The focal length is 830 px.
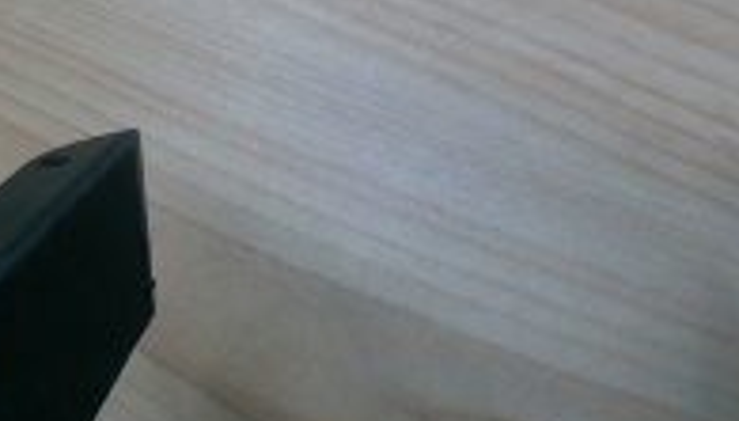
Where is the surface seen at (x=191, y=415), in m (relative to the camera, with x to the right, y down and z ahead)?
(-0.023, 0.027, 0.112)

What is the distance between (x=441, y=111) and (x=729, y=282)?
4.8cm

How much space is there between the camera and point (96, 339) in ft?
0.275

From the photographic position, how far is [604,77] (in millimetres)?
128

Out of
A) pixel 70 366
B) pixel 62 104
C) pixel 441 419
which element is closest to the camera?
pixel 70 366

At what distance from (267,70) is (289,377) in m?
0.052

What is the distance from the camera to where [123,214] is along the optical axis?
8.9cm

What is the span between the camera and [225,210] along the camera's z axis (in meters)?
0.126

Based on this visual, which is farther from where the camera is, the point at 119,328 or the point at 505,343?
the point at 505,343

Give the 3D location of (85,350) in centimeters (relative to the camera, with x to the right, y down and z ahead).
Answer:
(-2.7, 1.3, 8.2)

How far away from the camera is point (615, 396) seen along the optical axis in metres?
0.105

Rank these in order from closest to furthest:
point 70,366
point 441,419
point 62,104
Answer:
point 70,366, point 441,419, point 62,104

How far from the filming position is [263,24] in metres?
0.142

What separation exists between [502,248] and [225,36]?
62mm

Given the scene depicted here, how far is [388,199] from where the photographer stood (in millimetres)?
123

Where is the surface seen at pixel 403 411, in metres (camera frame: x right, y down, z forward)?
(0.004, 0.026, 0.108)

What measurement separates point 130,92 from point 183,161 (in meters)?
0.018

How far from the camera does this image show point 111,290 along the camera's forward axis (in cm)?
8.7

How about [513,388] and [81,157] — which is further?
[513,388]

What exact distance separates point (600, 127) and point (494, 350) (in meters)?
0.039

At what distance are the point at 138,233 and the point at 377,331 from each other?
0.037 metres

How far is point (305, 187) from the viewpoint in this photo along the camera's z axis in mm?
126

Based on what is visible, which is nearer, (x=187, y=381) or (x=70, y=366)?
(x=70, y=366)
